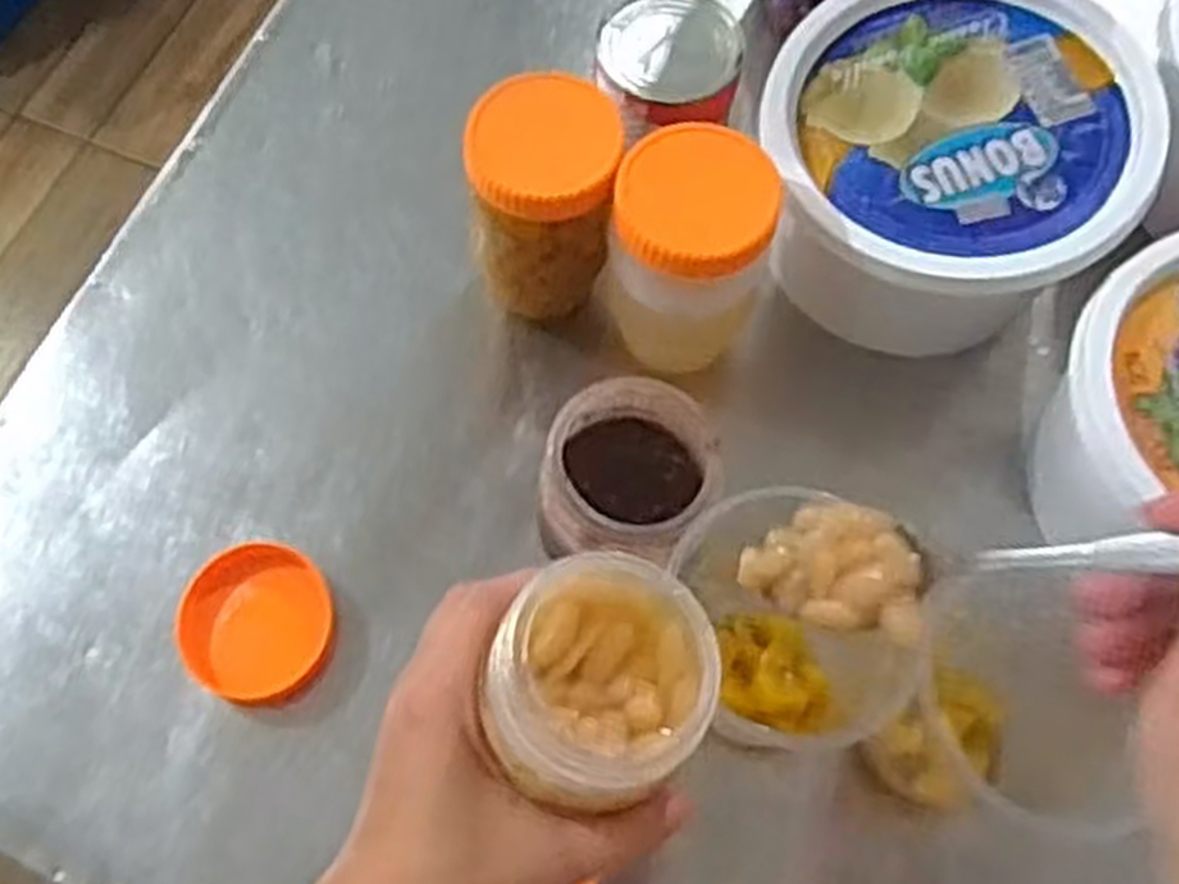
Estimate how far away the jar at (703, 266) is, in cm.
55.0
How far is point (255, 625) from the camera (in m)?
0.546
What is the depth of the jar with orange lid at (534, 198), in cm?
57.7
